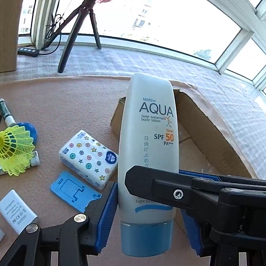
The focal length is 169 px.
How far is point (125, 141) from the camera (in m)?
0.113
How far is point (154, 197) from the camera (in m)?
0.087
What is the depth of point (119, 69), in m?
0.430
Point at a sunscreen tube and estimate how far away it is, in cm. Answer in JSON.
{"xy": [147, 146], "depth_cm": 11.3}
